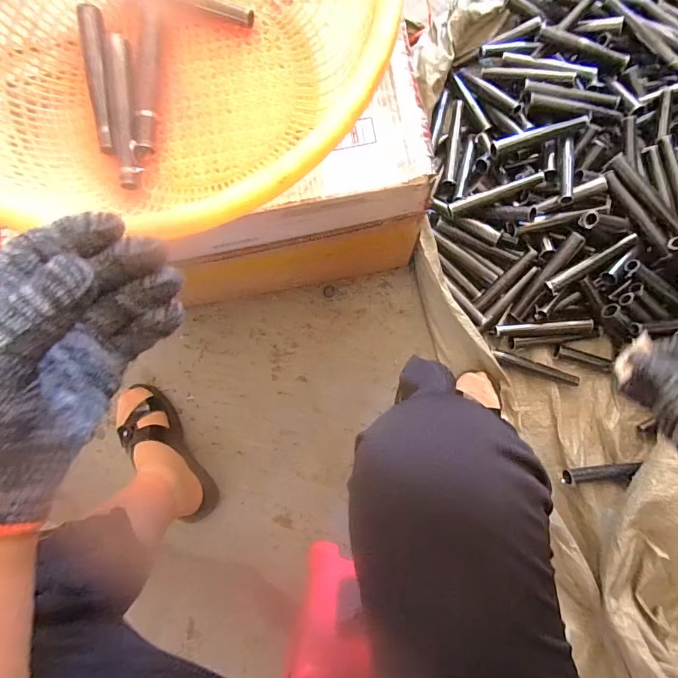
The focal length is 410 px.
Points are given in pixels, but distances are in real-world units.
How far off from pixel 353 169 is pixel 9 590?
397mm

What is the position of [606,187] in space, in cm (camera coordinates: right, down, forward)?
(39.6, -22.4, 58.5)

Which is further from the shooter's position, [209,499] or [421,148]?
[209,499]

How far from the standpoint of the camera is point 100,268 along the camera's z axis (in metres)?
0.222

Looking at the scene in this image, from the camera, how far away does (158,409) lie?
679 mm

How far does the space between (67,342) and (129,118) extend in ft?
0.984

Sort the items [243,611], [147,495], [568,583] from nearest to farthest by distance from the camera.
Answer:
1. [147,495]
2. [568,583]
3. [243,611]

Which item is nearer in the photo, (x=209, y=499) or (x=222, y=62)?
(x=222, y=62)

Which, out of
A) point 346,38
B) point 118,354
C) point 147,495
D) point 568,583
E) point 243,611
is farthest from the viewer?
point 243,611

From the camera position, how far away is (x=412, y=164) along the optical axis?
0.404 metres

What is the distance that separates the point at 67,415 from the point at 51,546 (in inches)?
7.56

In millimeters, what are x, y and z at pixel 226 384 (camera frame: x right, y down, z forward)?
(-191, 77, 699)

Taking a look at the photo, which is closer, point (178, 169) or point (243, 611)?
point (178, 169)

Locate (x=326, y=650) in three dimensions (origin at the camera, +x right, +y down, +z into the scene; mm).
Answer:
(-13, 338, 440)

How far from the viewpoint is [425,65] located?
629 mm

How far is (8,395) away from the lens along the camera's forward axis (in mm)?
169

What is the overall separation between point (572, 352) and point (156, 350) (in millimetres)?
706

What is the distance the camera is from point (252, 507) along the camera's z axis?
672 mm

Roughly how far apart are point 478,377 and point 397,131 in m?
0.387

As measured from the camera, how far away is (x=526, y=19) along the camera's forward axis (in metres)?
0.685

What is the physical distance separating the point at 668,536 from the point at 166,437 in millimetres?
743

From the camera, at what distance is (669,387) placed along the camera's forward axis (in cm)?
37.6

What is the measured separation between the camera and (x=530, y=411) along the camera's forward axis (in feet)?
2.152
